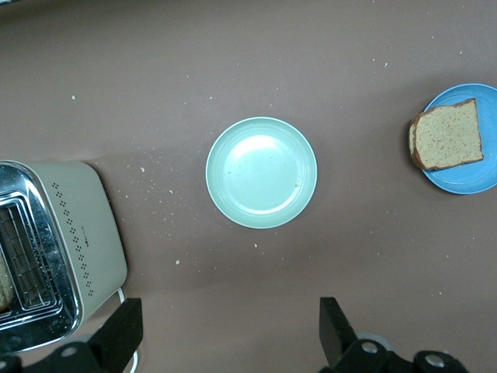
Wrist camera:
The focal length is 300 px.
(1) I want to know how far the toaster seen at 54,265 is from the camera.
Solution: approx. 15.1 inches
(2) what's the side-to-side gap from the fingers to the toaster seen at 54,265
Solution: left by 9.6 inches
